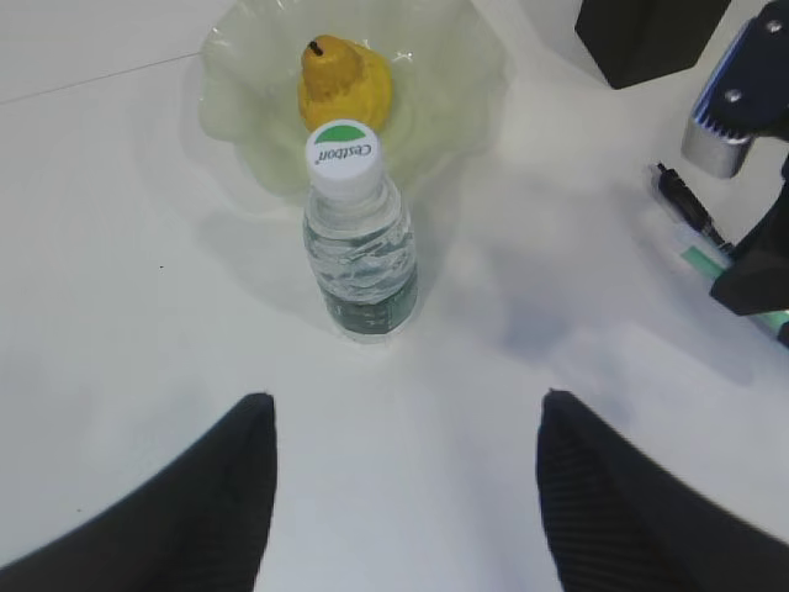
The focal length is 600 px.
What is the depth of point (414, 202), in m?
0.445
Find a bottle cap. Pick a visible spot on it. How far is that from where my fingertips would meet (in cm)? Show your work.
Where the fingertips would meet: at (407, 434), depth ≈ 12.0 cm
Bottle cap: at (343, 148), depth ≈ 24.9 cm
Ahead = object depth - fingertip depth = 24.9 - 12.0 = 12.9 cm
Right of the fingertips ≈ -2.4 cm
Down from the fingertips ≈ -8.4 cm
Total distance = sqrt(ahead^2 + right^2 + down^2) = sqrt(12.9^2 + (-2.4)^2 + (-8.4)^2) = 15.6 cm
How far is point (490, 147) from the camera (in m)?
0.463
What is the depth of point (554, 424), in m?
0.107
